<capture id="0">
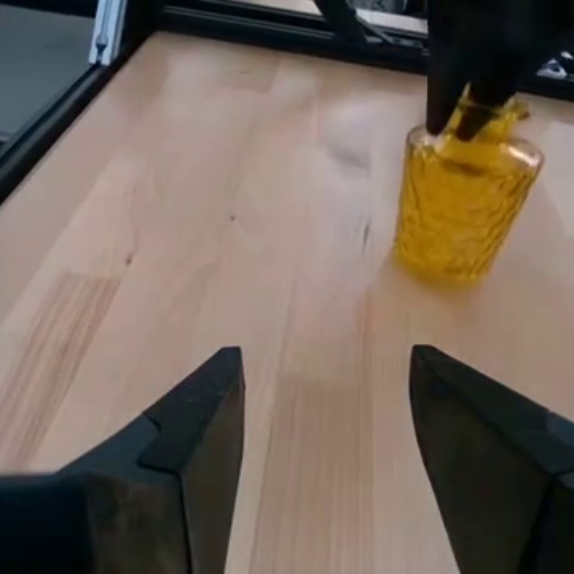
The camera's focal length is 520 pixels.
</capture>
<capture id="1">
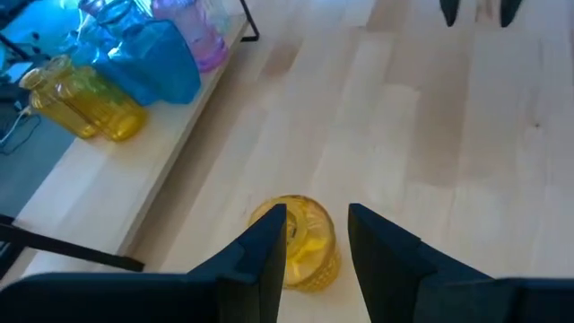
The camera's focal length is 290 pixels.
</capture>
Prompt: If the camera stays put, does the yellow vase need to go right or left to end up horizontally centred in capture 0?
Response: Left.

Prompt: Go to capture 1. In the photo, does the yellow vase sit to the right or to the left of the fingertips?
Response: Left.

